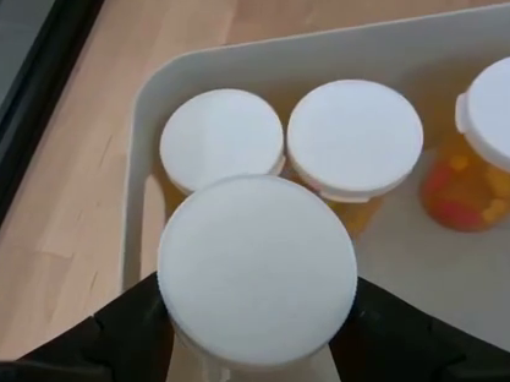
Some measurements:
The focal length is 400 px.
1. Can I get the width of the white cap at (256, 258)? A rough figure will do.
My estimate is 4 centimeters.
